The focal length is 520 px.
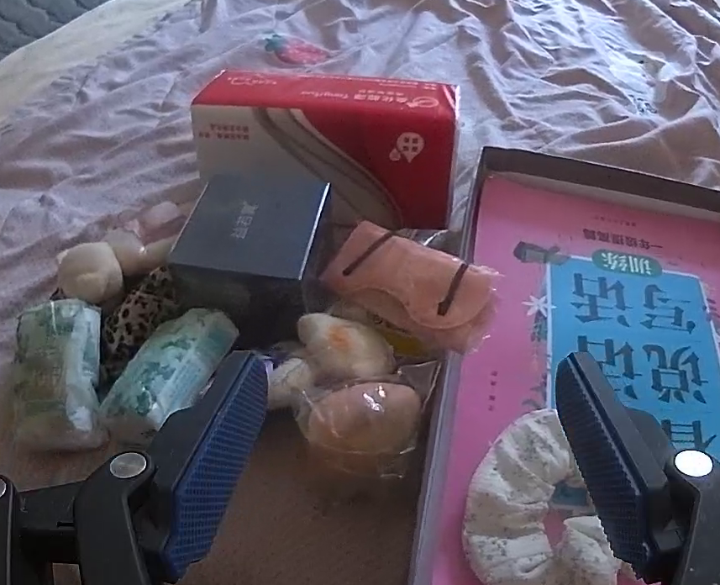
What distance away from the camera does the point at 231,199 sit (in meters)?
0.28

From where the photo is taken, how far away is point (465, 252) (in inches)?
11.54

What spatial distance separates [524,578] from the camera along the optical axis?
17.4 centimetres

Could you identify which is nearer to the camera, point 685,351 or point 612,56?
point 685,351

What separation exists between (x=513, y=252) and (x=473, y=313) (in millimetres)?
110

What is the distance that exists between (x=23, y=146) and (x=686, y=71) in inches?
28.16

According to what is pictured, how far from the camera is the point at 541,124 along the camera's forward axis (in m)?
0.43

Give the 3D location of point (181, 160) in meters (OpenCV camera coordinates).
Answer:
(-0.148, -0.103, 0.399)

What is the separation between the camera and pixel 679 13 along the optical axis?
579mm

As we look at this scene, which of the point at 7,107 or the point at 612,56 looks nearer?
the point at 7,107

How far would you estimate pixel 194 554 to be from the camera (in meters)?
0.08

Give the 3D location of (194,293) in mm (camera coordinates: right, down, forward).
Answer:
(-87, 2, 264)

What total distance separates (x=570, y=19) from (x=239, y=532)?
0.71m

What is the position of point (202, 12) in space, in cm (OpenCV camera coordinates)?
(-21.7, -35.7, 58.8)

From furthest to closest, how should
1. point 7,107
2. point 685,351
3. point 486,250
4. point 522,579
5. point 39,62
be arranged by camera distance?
point 39,62, point 7,107, point 486,250, point 685,351, point 522,579

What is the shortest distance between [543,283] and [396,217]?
0.10 m

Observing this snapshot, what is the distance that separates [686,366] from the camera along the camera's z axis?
0.846 ft

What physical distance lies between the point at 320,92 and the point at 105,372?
8.56 inches

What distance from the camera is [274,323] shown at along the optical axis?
27.2cm

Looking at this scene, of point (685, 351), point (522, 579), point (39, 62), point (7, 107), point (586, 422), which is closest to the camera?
point (586, 422)

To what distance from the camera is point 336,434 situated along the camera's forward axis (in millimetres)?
202

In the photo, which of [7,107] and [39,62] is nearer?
[7,107]

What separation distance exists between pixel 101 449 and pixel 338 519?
129 millimetres
